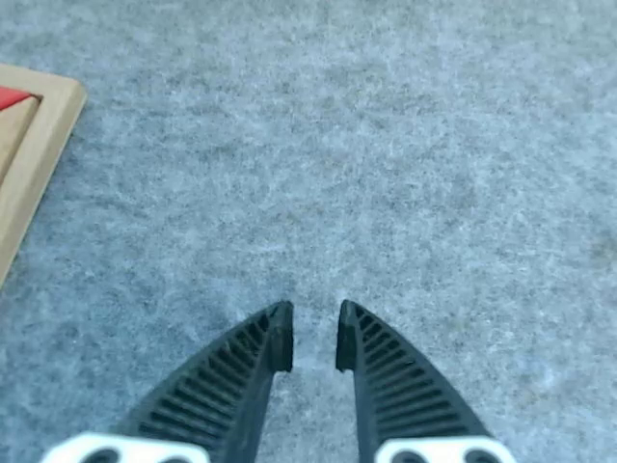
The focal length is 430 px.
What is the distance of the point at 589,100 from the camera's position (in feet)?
0.623

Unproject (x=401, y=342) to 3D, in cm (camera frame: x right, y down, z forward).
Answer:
(2.0, 2.8, 10.8)

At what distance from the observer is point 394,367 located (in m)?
0.100

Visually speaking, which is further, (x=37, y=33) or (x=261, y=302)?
(x=37, y=33)

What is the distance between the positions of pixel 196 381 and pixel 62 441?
0.281 ft

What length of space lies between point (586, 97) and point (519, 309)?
102mm

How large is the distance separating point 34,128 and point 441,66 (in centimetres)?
16.7

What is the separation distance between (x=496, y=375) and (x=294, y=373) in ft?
0.232

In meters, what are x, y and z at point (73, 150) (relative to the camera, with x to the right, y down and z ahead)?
(-0.097, -0.032, 0.172)

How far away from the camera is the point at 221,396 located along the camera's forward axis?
86mm

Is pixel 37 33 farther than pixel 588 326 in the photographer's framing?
Yes

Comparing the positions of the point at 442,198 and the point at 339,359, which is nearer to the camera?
the point at 339,359

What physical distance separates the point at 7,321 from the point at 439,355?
0.151 meters

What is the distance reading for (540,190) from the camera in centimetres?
17.4

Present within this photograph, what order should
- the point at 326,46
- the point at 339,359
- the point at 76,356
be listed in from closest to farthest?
the point at 339,359, the point at 76,356, the point at 326,46

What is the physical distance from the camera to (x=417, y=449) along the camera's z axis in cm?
7.6

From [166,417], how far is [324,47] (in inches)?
6.41

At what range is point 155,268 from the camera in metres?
0.158

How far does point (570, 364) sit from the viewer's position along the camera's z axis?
0.154 meters

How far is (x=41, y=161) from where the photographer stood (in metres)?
0.161

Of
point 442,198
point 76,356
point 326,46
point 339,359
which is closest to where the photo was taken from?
point 339,359

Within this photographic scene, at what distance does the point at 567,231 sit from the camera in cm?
16.9

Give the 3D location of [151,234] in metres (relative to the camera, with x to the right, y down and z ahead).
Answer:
(-0.063, 0.001, 0.162)
